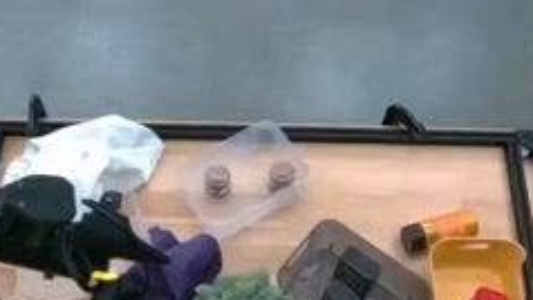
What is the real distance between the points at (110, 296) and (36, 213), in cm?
13.1
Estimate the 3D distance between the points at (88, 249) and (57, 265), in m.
0.050
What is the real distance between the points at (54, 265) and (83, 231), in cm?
5.1
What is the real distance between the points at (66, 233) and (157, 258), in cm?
12.5
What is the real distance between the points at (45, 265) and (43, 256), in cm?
1.3
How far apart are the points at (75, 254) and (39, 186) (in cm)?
9.7
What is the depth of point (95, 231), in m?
0.794
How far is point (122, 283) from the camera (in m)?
0.830
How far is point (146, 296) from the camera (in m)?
0.865
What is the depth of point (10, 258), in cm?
79.9
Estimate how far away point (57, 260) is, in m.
0.810
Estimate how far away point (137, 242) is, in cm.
87.6
